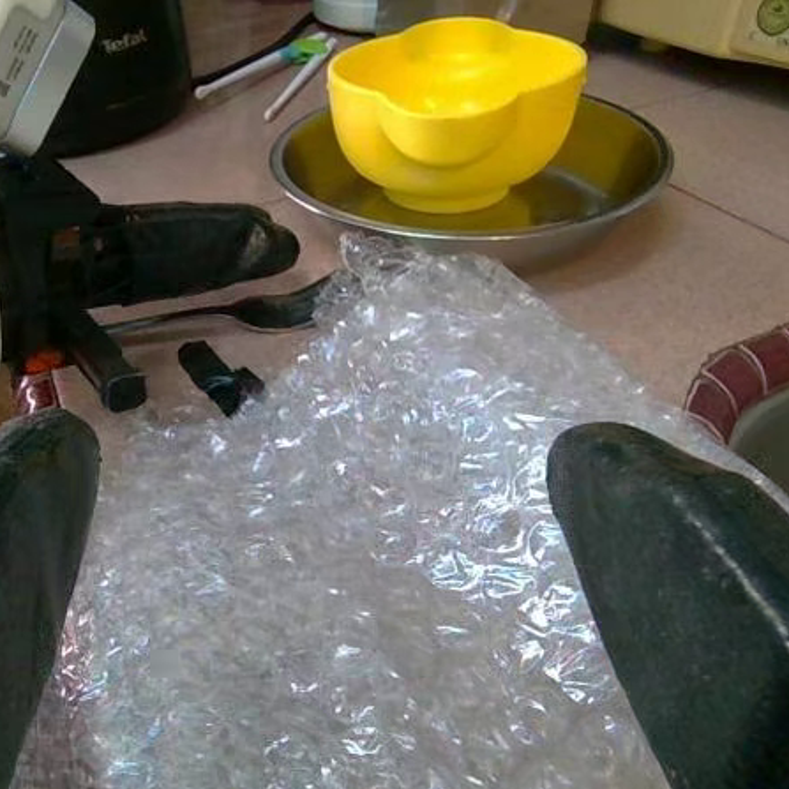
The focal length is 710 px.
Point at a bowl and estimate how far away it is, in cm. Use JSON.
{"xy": [473, 124], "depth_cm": 25.3}
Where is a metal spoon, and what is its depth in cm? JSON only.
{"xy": [265, 313], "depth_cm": 26.9}
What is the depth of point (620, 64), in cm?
44.2
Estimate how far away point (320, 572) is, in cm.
15.1
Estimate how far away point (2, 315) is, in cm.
21.1
